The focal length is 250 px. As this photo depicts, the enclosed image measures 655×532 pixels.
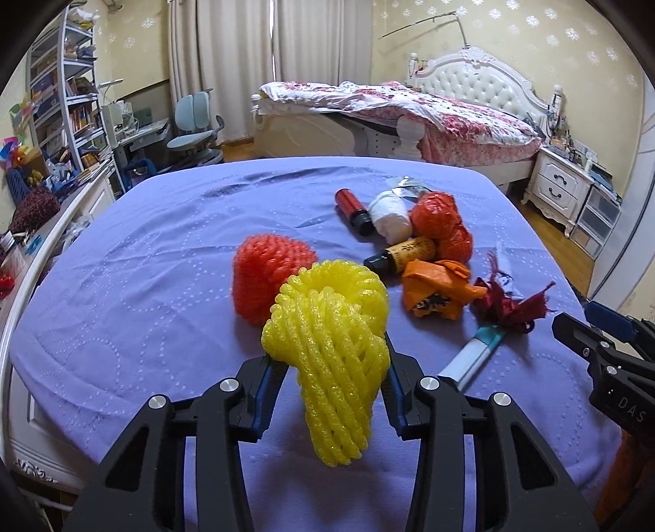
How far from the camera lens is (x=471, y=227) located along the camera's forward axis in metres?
0.269

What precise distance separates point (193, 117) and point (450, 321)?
8.476 ft

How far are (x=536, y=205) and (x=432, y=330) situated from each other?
2.182m

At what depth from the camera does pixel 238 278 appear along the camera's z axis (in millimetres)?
157

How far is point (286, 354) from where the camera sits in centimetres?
8.5

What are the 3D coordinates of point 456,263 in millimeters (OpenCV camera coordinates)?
(96, -9, 172)

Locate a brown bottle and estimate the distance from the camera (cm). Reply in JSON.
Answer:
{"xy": [403, 252], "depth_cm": 20.6}

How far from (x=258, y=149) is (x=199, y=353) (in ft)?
7.850

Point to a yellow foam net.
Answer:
(331, 339)

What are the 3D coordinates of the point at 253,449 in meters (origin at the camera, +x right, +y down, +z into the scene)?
(-0.045, 0.103, 0.118)

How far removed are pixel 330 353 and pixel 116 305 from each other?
0.244 meters

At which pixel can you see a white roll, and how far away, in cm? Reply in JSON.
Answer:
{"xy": [389, 213], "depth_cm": 22.2}

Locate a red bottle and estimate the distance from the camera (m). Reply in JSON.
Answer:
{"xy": [351, 206], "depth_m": 0.265}

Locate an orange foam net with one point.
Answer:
(269, 274)

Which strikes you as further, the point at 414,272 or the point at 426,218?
the point at 426,218

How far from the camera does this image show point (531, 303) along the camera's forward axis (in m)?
0.140

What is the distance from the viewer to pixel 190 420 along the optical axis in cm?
6.0

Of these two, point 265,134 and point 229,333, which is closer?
point 229,333

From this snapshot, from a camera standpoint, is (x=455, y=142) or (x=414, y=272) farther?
(x=455, y=142)

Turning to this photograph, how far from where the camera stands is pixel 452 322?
0.179m

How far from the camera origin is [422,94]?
1.739m

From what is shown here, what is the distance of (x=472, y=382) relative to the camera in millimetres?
142

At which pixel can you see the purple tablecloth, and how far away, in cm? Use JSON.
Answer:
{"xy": [163, 266], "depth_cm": 22.7}
